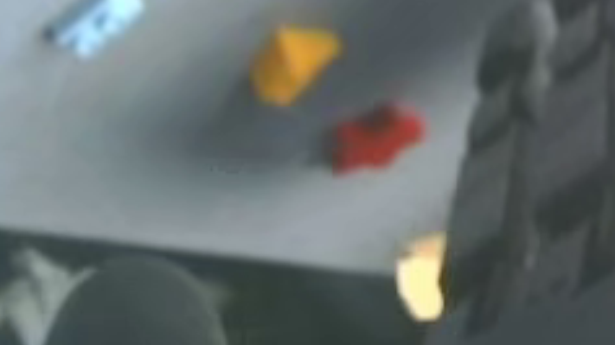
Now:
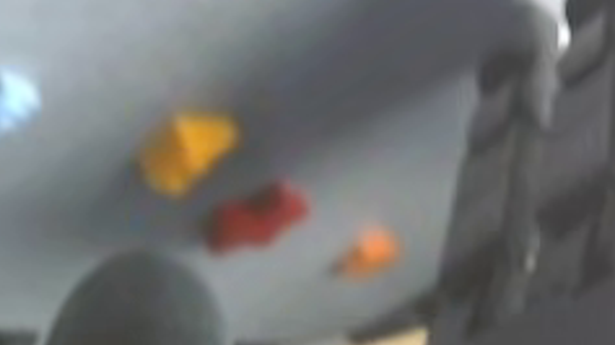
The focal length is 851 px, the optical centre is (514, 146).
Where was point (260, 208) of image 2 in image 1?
[374, 128]
